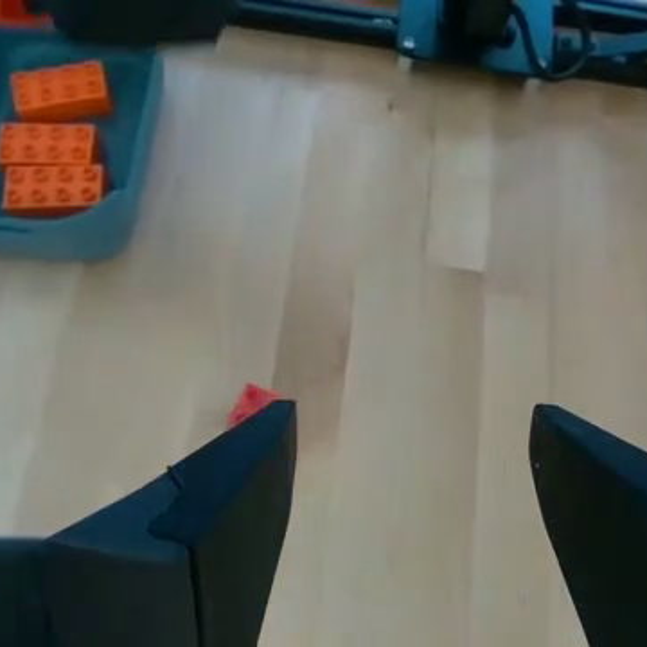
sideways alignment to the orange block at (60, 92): Left: 234 millimeters.
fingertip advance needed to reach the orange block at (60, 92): 359 millimeters.
